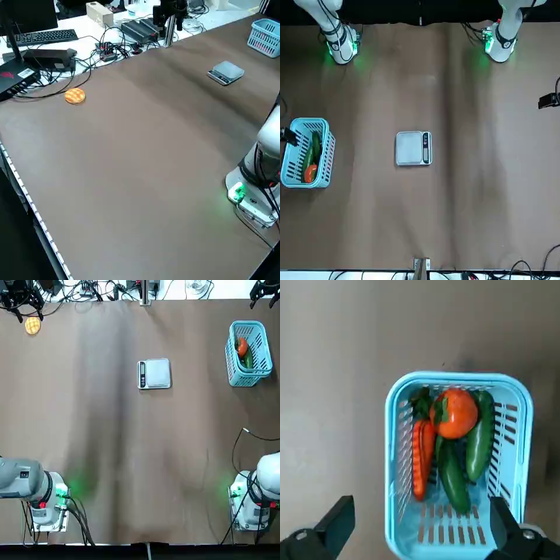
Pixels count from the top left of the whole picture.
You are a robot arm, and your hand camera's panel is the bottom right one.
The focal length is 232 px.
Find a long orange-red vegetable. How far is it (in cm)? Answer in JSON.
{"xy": [422, 452], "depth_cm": 42.8}
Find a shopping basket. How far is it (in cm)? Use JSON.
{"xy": [519, 452], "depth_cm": 32.7}
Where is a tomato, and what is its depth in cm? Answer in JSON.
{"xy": [455, 413], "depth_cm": 37.6}
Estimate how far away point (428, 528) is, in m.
0.396
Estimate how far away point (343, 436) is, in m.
0.466
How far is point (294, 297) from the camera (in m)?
0.429
